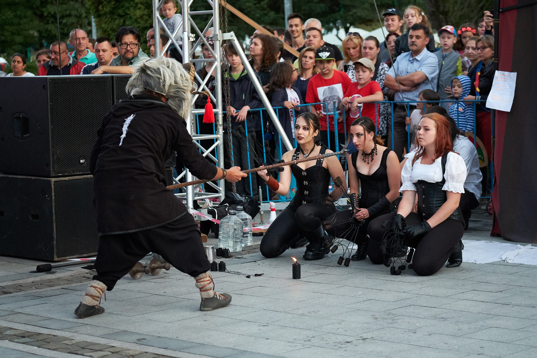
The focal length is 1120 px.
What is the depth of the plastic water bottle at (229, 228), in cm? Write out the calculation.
Endpoints: (231, 209), (230, 251)
Physical size ≈ 32.1 cm
Size in the image = √((231 - 230)² + (251 - 209)²) = 42 px
Depth = focal length · physical size / size in the image = 1120 · 32.1 / 42 = 856.0 cm
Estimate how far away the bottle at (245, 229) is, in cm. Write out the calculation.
Endpoints: (241, 205), (250, 245)
Physical size ≈ 31.8 cm
Size in the image = √((250 - 241)² + (245 - 205)²) = 41 px
Depth = focal length · physical size / size in the image = 1120 · 31.8 / 41 = 868.7 cm
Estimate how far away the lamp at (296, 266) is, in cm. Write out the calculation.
Endpoints: (294, 257), (295, 279)
Physical size ≈ 14.2 cm
Size in the image = √((295 - 294)² + (279 - 257)²) = 22 px
Depth = focal length · physical size / size in the image = 1120 · 14.2 / 22 = 722.9 cm
